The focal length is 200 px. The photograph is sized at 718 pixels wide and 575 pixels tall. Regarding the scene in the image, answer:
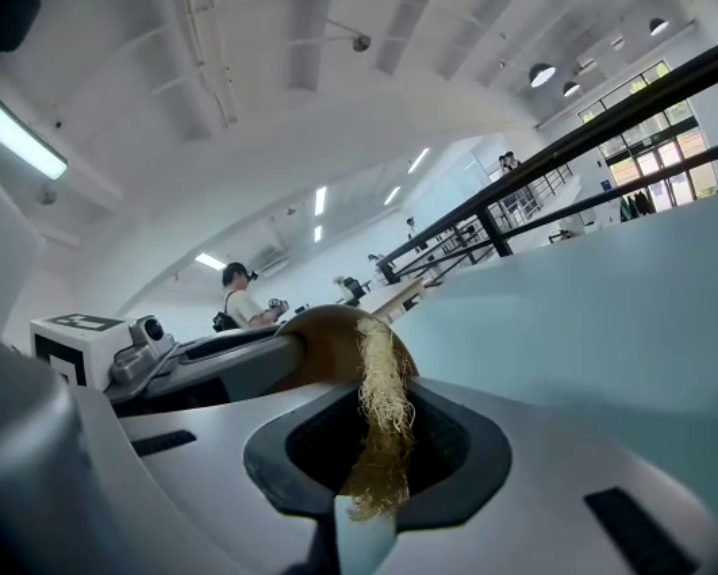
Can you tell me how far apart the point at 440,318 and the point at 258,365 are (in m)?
0.519

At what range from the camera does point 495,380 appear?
25.0 cm

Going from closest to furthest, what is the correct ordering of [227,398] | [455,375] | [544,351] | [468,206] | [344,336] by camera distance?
[227,398] → [344,336] → [544,351] → [455,375] → [468,206]

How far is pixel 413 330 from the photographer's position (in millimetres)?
595

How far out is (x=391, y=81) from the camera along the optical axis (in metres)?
2.433

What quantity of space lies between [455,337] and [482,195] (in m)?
0.671

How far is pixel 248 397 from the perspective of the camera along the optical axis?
11.5 centimetres

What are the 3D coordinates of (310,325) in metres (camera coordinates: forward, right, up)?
(0.154, -0.037, -0.029)

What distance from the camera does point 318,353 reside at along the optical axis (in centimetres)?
15.7

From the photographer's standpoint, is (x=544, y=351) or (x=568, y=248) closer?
(x=544, y=351)

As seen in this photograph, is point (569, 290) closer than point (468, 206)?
Yes

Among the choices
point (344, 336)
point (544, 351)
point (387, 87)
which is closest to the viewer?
point (344, 336)

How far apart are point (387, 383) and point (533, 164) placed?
813mm

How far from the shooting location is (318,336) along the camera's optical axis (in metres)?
0.157

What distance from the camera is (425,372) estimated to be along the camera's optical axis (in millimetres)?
387

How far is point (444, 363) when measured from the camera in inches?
14.58

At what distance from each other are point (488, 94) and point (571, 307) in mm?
5472

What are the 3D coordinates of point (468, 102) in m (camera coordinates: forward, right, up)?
(2.806, 2.097, 3.714)

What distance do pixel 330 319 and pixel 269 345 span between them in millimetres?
46

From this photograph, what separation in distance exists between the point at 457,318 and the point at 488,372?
226mm

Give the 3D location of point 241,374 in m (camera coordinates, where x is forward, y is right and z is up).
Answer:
(0.113, -0.071, -0.052)

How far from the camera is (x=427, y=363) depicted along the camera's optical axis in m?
0.407

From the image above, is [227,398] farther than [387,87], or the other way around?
[387,87]
